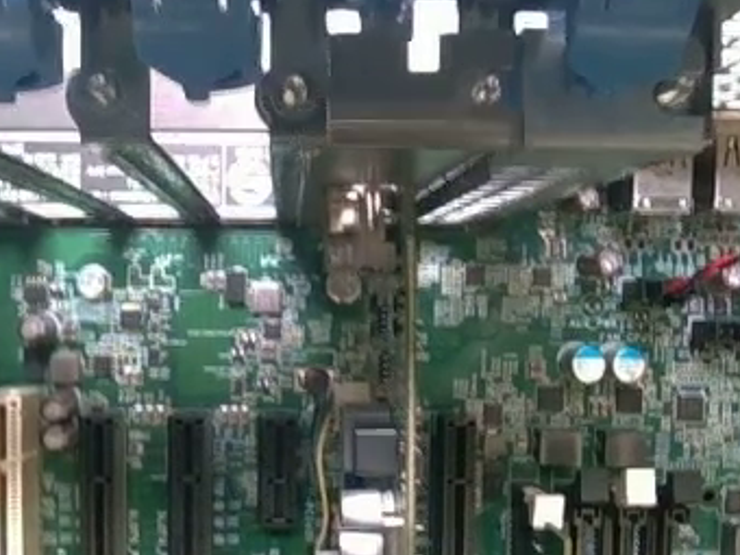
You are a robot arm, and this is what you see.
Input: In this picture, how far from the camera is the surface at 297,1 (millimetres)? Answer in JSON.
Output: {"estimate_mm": 90}
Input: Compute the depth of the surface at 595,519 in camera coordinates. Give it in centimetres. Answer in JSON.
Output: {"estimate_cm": 19.5}
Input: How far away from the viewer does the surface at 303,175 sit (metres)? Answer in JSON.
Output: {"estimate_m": 0.120}
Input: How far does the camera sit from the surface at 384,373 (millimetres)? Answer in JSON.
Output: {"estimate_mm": 201}
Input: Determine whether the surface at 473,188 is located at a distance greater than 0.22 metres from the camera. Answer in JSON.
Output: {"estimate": false}
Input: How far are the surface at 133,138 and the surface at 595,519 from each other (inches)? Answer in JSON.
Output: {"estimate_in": 5.7}
